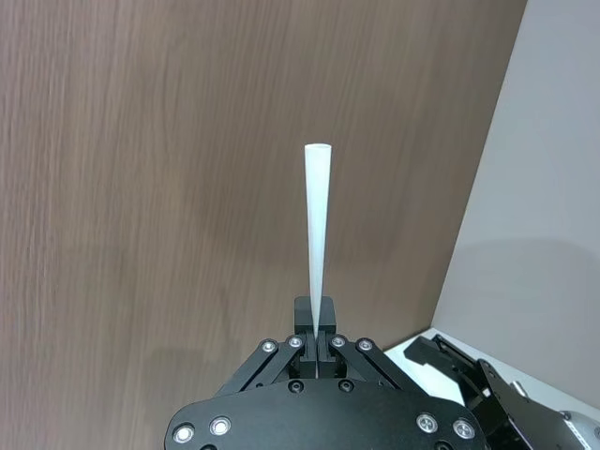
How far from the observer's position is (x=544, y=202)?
65.0cm

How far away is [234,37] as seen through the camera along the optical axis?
0.28 meters

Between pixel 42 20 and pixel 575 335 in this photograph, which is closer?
pixel 42 20

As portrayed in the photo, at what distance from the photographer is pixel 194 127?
10.80 inches

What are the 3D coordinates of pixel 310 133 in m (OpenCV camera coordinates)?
(0.010, -0.095, 0.366)

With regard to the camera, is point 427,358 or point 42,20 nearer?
point 42,20

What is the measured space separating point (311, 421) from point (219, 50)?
0.26 m

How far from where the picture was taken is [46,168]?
8.43 inches

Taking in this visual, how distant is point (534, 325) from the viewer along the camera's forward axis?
0.67m

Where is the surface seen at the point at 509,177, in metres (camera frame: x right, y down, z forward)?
(0.389, -0.097, 0.684)

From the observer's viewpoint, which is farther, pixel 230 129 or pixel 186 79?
pixel 230 129

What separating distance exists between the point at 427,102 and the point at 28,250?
48.8 centimetres

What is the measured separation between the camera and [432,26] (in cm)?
46.7

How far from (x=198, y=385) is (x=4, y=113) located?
272 millimetres

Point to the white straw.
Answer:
[317,234]

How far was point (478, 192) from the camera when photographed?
2.364 feet

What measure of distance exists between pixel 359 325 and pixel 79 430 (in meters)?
0.38

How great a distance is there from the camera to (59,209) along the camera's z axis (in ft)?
0.74
